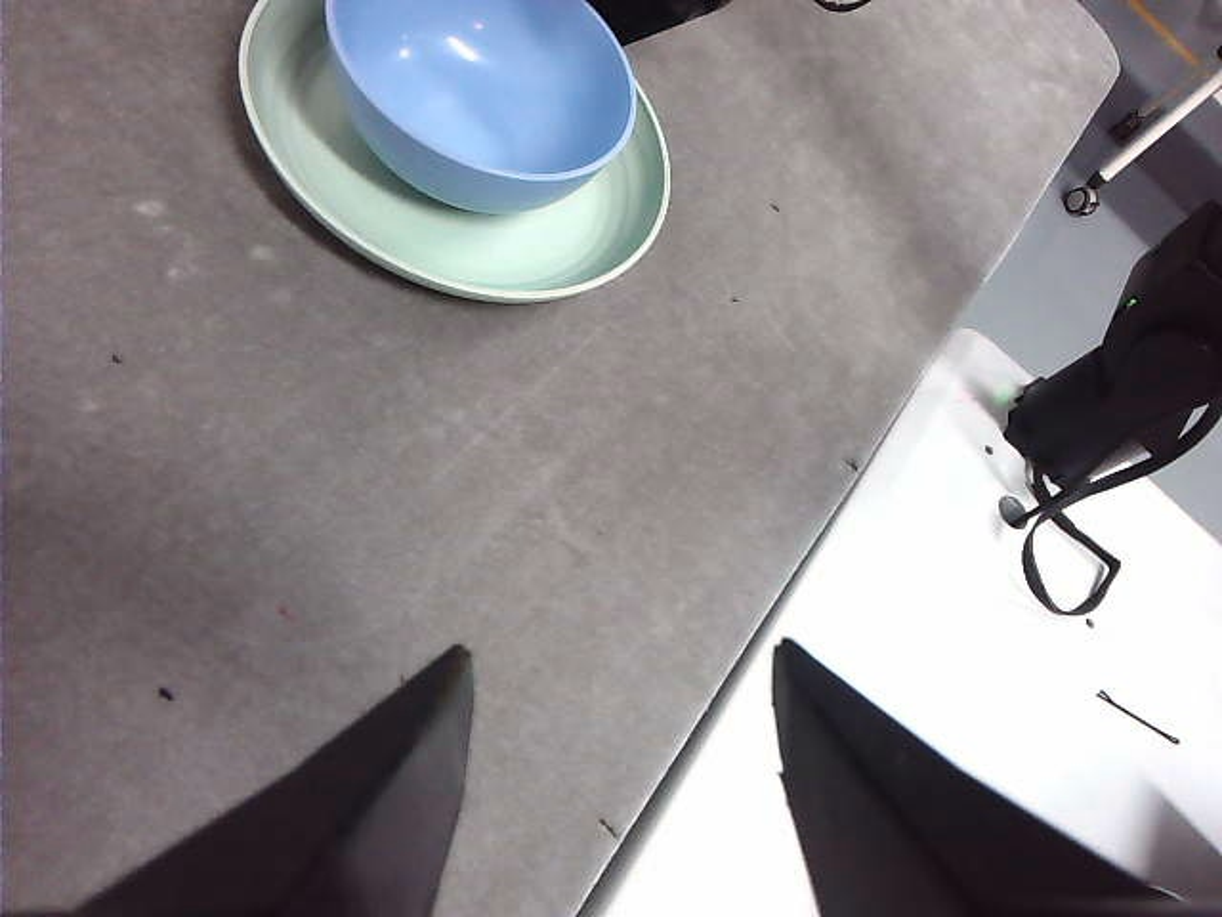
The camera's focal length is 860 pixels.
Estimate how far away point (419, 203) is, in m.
0.399
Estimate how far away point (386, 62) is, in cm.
41.2
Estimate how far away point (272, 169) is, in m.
0.376
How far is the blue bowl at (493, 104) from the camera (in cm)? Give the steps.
Physical span: about 13.1 cm
Opposite edges: (348, 106), (634, 106)
Span in pixels = 634 - 348 = 286 px
Distance = focal length * physical span / span in pixels = 860 * 13.1 / 286 = 39.4 cm
